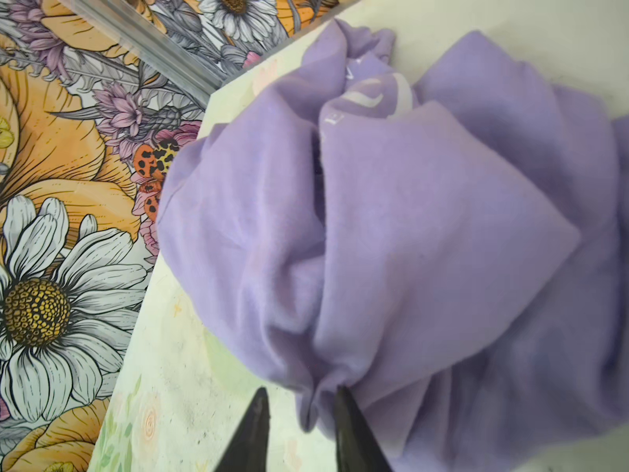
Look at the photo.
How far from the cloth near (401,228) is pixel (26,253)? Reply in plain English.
The distance of pixel (26,253) from the cloth near (401,228) is about 0.548 meters.
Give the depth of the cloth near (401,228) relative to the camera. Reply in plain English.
The distance between the lens and the cloth near (401,228) is 0.085 meters.
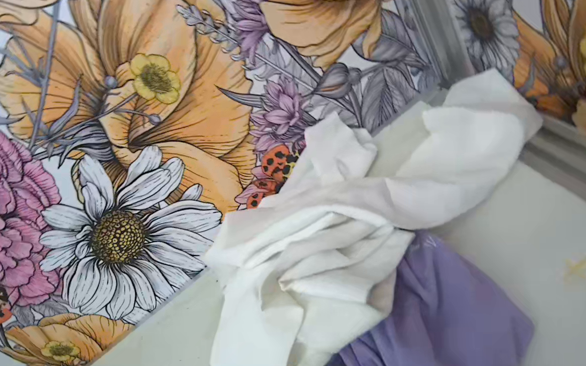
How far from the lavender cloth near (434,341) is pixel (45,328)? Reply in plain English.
The distance of pixel (45,328) from the lavender cloth near (434,341) is about 0.697 meters.
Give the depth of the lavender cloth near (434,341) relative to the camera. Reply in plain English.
The distance between the lens and the lavender cloth near (434,341) is 0.218 meters.
